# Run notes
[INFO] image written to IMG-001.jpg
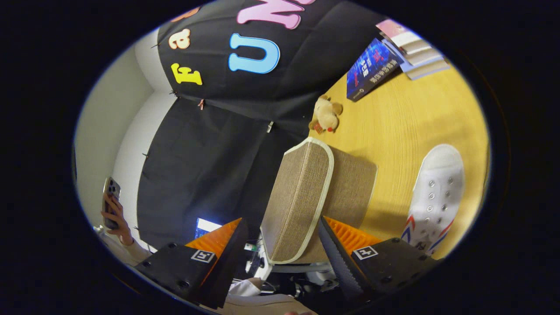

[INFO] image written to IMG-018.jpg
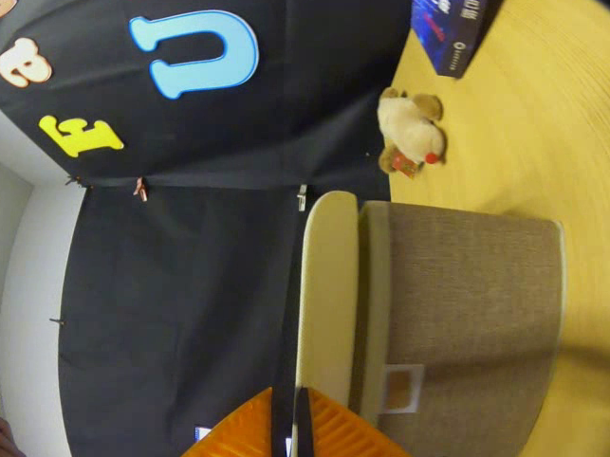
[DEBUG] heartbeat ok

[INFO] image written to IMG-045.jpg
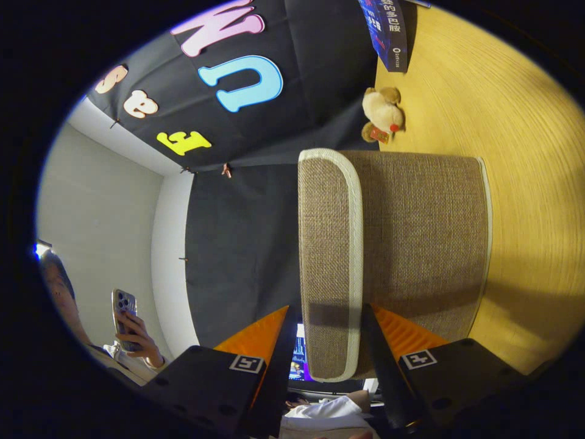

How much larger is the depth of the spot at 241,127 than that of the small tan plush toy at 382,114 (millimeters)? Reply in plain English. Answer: by 631 millimeters
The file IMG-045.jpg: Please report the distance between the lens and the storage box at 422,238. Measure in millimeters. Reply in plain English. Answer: Close to 127 millimeters.
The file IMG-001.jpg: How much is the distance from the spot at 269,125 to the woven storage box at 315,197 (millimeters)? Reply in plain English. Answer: Straight line: 1072 millimeters.
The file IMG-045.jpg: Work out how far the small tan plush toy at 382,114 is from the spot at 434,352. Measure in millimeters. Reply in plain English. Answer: Around 449 millimeters.
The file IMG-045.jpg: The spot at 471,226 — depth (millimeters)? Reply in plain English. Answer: Close to 117 millimeters.
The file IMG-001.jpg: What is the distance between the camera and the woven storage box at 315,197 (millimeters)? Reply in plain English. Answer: Close to 210 millimeters.
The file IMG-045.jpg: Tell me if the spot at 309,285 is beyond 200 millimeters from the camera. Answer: no
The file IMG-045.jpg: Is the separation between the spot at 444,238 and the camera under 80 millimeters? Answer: no
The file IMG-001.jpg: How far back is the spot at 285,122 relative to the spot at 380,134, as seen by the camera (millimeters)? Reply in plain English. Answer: That's about 875 millimeters.
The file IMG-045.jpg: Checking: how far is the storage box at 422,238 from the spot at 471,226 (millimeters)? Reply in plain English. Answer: Around 53 millimeters, point to point.
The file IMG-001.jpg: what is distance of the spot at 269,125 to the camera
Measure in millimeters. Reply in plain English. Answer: 1178 millimeters from the camera.
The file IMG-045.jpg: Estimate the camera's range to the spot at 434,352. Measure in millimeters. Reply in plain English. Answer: Looks like 52 millimeters.
